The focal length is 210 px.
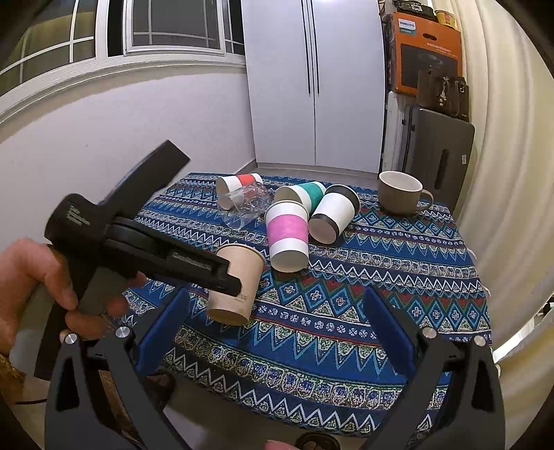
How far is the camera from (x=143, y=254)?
10.1 cm

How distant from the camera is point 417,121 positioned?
0.751 meters

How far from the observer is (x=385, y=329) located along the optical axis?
82 mm

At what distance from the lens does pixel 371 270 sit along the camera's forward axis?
29.5cm

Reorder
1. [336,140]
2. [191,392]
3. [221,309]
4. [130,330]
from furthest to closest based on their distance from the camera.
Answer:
[336,140], [191,392], [221,309], [130,330]

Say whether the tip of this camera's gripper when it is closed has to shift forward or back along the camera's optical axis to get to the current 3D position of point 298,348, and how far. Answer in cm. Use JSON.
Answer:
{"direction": "forward", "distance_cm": 8.7}

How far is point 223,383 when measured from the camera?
0.600ft

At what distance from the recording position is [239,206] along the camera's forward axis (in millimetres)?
373

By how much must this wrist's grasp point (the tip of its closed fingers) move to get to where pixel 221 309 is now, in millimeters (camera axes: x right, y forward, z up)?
(-58, 83, -49)

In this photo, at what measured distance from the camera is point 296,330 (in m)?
0.236

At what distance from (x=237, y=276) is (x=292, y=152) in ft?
4.997

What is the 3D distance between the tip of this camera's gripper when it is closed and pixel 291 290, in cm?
16.3

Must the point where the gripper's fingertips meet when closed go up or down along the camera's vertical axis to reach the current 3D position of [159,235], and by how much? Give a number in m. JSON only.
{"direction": "up", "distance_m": 0.033}

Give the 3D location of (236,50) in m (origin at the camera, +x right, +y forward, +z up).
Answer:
(-0.282, 1.137, 1.332)

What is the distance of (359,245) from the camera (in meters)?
0.339

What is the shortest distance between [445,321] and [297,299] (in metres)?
0.220

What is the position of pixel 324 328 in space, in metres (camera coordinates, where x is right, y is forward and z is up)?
(0.060, 0.232, -0.119)

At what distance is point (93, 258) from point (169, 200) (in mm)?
500

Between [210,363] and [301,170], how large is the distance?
161.5 centimetres

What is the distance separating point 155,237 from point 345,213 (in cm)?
29.3

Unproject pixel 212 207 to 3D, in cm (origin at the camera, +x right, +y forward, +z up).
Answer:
(-14.6, 48.1, 5.3)

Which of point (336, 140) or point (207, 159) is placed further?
point (336, 140)

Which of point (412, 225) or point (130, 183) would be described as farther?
point (412, 225)

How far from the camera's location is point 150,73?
0.630 meters

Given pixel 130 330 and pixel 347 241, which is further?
pixel 347 241

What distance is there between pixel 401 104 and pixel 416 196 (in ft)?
3.284

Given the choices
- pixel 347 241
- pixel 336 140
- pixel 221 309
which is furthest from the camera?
pixel 336 140
